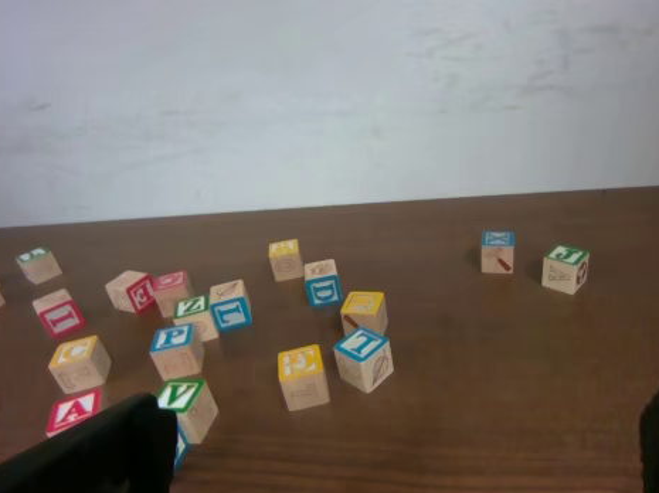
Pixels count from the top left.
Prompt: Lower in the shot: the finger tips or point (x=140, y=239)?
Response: the finger tips

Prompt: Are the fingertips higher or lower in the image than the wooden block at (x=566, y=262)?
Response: lower

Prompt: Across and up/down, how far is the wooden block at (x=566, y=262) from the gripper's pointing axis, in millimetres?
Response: right by 154 / down by 102

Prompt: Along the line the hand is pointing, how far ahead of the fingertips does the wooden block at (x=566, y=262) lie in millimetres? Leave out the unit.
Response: 291

